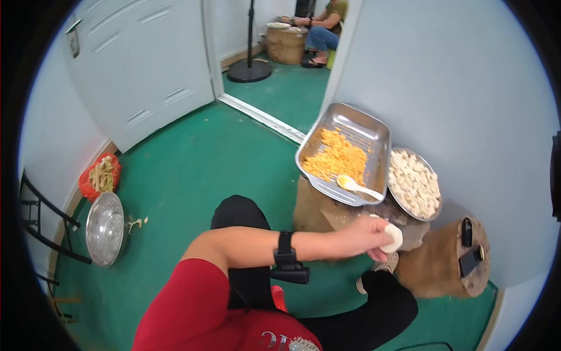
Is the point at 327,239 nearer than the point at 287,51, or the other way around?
the point at 327,239

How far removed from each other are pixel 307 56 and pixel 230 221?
7.720 ft

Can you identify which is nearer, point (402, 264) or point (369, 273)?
point (369, 273)

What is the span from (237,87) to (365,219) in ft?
5.005

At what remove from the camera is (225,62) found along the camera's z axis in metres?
1.431

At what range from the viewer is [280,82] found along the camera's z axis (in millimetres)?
1480

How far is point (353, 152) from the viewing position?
51.8cm

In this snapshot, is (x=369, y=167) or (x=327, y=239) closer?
(x=327, y=239)

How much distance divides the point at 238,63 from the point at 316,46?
33.39 inches

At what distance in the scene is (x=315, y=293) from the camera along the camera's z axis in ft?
2.279

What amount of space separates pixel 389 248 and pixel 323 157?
31.4cm

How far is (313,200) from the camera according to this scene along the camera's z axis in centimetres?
45.4

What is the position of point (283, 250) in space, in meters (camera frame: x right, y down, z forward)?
(-0.014, 0.115, 0.264)

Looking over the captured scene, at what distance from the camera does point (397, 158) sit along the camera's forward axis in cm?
51.2

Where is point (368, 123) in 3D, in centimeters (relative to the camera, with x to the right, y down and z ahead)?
(27.5, -19.3, 59.0)

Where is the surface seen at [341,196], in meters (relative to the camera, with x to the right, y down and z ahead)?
(0.109, 0.044, 0.389)

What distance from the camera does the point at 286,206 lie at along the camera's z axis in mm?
855

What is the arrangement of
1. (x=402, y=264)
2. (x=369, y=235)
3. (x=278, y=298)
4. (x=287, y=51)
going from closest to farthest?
(x=369, y=235)
(x=278, y=298)
(x=402, y=264)
(x=287, y=51)

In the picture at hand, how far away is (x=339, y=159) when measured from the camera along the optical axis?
506mm

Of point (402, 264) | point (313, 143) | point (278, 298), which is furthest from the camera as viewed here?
point (402, 264)

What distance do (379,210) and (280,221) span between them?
48.3cm

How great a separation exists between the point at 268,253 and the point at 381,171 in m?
0.393

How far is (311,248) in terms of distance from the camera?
257 millimetres
